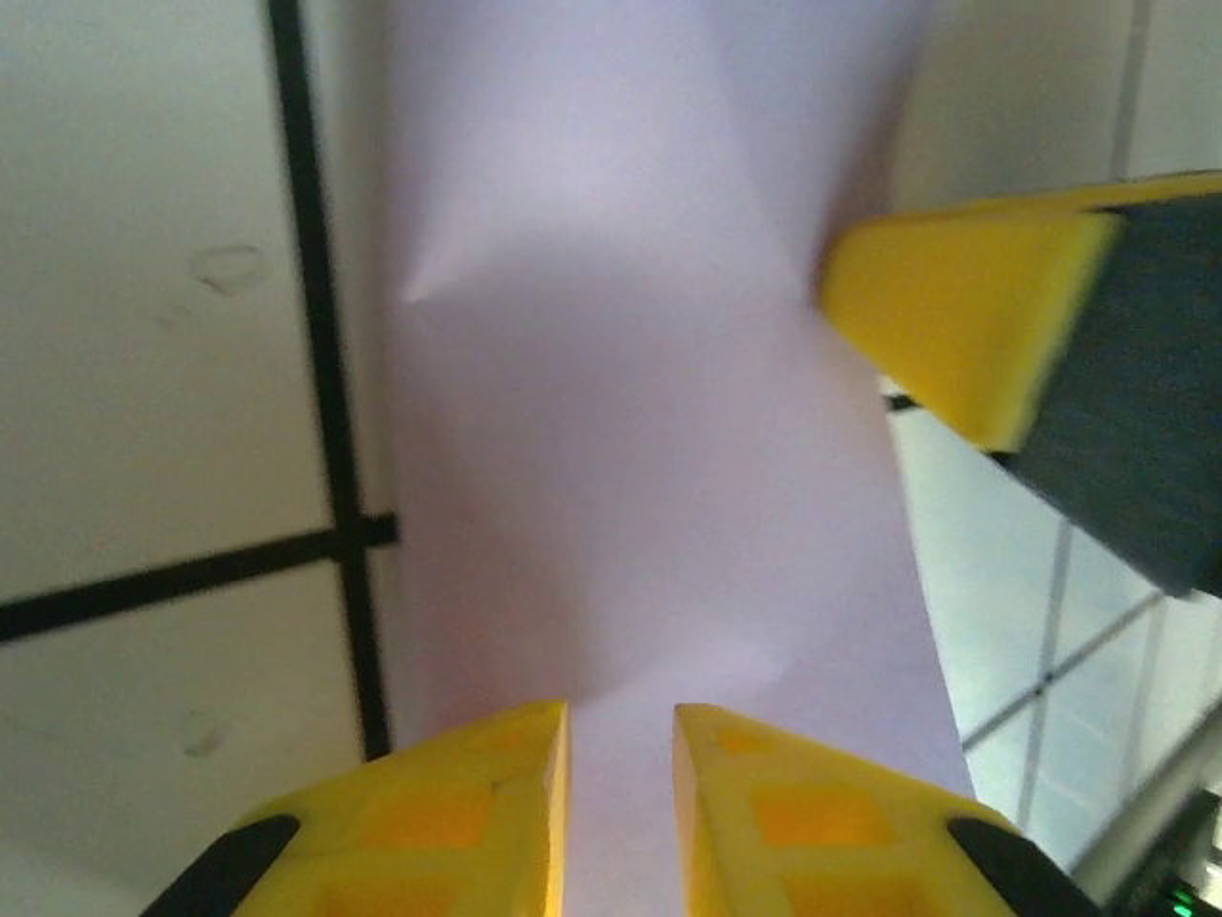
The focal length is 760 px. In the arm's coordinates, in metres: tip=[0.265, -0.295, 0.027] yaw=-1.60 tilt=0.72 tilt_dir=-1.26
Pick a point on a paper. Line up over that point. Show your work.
Paper: at (652, 516)
Going straight down, the gripper lands at: (539, 682)
Error right in the picture ≈ 0.020 m
Error up in the picture ≈ 0.021 m
Picture right, in the arm's axes = (cos(yaw), sin(yaw)) = (cos(-1.60), sin(-1.60)) = (-0.029, -1.000)
Picture up, in the arm's axes = (-sin(yaw), cos(yaw)) = (1.000, -0.029)
Move = error right × picture right + error up × picture up = 0.020 × (-0.029, -1.000) + 0.021 × (1.000, -0.029) = (0.020, -0.021) m
New position = tip + move = (0.265, -0.295) + (0.020, -0.021) = (0.285, -0.316) m
Length of the move = √(0.020² + (-0.021)²) = 0.029 m
Lined up before moving (within 0.02 m)? 0.029 ≥ 0.02, so no
